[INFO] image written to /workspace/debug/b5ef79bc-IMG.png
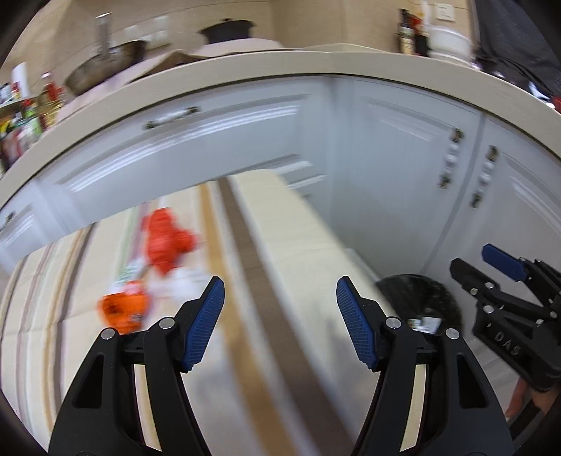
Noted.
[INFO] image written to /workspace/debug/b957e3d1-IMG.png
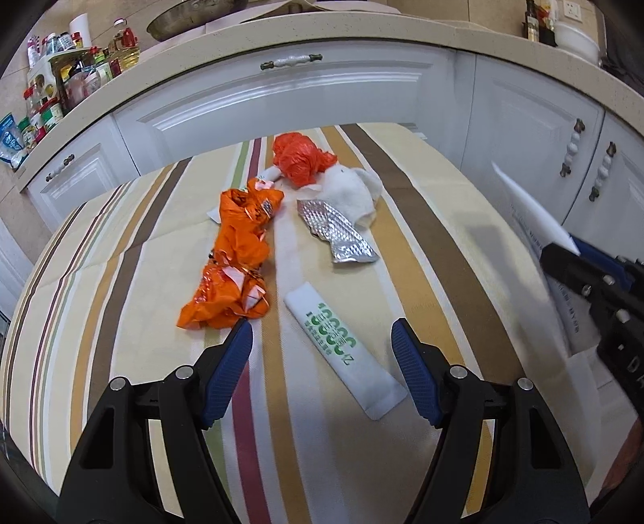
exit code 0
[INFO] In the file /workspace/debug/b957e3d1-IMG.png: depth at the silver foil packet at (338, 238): 0.17 meters.
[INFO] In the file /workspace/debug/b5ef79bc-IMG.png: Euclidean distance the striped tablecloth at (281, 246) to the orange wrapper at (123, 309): 0.17 meters.
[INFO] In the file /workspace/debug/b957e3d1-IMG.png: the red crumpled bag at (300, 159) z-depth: 0.21 meters.
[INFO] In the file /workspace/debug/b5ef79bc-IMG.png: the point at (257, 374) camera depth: 0.13 meters.
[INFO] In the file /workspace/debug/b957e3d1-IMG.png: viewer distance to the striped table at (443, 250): 0.17 meters.
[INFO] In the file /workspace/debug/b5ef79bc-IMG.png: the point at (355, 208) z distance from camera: 0.64 meters.
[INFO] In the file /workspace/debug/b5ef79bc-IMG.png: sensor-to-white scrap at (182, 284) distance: 0.16 meters.
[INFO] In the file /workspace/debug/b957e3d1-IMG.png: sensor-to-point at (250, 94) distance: 0.40 meters.
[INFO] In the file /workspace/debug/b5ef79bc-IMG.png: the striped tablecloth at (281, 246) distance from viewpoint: 0.23 meters.
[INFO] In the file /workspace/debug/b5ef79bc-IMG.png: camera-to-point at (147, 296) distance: 0.19 meters.
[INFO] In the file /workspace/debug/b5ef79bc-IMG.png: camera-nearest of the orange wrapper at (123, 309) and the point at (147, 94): The orange wrapper at (123, 309).
